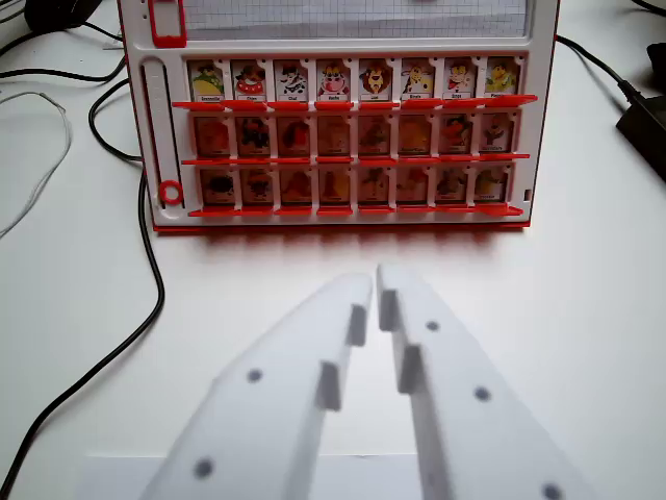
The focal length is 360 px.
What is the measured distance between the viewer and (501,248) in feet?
0.962

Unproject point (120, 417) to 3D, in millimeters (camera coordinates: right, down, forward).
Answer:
(-140, 115, 233)

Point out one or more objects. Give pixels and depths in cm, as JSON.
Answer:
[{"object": "red-and-white game board", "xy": [343, 214], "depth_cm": 28.1}, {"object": "tabletop", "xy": [583, 302], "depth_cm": 26.9}]

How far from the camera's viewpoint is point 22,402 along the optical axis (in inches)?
9.31

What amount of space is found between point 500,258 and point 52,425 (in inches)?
13.22

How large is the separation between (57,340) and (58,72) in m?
0.304

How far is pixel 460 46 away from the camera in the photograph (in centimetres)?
25.9

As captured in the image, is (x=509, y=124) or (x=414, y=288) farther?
(x=509, y=124)

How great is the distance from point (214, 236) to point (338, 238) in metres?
0.103

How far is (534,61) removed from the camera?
0.264m

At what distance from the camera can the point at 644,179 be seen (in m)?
0.325

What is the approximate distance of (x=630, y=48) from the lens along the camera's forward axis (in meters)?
0.422

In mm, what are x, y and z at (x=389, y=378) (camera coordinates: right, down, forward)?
(36, 94, 244)

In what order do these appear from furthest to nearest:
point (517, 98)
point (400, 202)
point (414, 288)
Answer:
1. point (400, 202)
2. point (517, 98)
3. point (414, 288)

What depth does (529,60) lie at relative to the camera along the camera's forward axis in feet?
0.865

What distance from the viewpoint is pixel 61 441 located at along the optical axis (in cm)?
22.5

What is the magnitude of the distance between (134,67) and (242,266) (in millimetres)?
163

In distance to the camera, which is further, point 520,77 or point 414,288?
point 520,77
